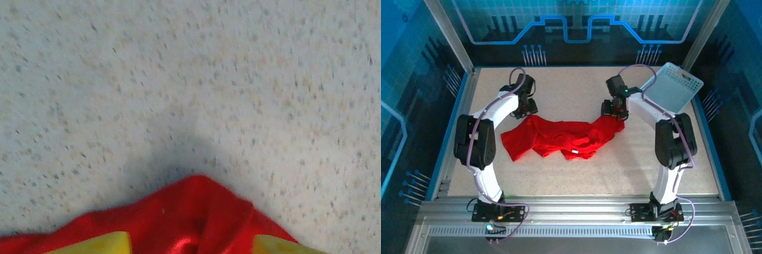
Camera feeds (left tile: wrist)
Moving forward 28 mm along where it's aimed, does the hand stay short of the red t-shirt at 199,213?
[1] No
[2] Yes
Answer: 2
